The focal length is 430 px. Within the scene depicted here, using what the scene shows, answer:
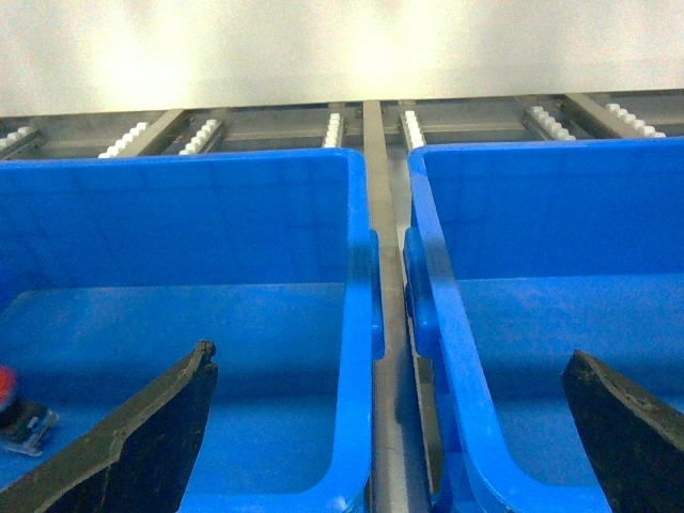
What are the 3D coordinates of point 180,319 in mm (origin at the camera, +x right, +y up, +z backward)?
(-181, -58, -459)

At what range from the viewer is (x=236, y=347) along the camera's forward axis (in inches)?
16.77

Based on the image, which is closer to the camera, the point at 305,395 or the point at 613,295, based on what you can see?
the point at 305,395

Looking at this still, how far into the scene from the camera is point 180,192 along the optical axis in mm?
415

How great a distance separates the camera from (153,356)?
0.426 m

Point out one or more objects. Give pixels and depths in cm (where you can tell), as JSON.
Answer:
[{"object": "red button", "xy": [8, 390]}, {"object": "blue box", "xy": [214, 203], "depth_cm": 42.1}, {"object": "narrow metal rail", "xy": [388, 320]}]

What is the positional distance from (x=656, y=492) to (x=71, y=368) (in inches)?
18.94

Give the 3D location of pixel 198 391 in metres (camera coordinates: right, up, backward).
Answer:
(-0.032, -0.027, -0.090)

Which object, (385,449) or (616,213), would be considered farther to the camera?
(616,213)

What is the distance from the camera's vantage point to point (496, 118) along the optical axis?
98.8cm

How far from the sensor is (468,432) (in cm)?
17.0

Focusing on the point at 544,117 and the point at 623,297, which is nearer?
the point at 623,297

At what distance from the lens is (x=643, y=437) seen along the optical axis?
76mm

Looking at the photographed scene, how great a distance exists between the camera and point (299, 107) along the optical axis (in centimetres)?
100.1

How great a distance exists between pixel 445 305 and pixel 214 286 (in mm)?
331

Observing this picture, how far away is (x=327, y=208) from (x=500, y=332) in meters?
0.212

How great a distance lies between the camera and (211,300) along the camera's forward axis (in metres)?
0.476

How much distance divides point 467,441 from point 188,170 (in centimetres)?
34.3
